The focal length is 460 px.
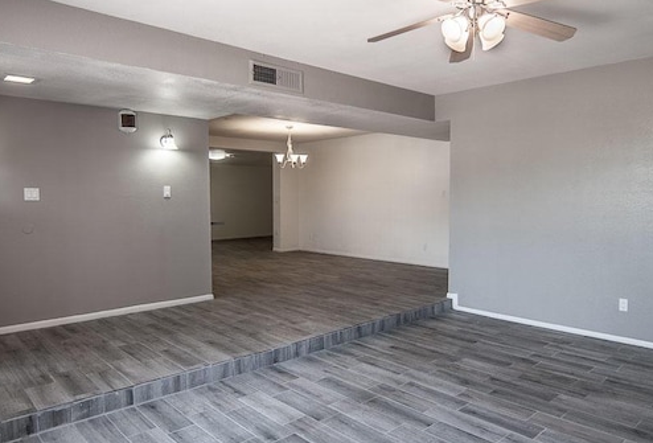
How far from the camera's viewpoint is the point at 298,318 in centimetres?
505

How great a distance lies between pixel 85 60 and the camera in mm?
3187

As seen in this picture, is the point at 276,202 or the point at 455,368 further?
the point at 276,202

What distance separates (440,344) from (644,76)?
318cm

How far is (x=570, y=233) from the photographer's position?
472 centimetres

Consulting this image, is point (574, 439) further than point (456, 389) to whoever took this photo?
No

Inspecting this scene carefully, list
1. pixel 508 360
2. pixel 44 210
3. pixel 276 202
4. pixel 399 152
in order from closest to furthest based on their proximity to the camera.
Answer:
pixel 508 360
pixel 44 210
pixel 399 152
pixel 276 202

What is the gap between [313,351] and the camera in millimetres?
4362

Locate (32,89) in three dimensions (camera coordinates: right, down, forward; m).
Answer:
(-2.70, -1.22, 4.28)

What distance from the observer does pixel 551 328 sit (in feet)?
16.0

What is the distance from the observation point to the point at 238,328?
4.72 metres

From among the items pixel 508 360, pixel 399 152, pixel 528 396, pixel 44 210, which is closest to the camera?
pixel 528 396

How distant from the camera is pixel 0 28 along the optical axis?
2.81 meters

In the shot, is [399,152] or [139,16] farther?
[399,152]

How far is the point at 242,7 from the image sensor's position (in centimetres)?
305

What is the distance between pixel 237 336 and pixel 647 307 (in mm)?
3902

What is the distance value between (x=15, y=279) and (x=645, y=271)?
6173 mm

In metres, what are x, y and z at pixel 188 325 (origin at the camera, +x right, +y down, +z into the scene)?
(-1.44, 1.09, 4.88)

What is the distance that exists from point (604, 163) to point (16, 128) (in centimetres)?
588

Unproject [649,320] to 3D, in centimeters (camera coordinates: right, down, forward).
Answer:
(305, 94, 425)

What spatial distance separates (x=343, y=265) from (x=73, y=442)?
6.21 m

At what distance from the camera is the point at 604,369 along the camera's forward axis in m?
3.80

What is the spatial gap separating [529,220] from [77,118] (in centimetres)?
508
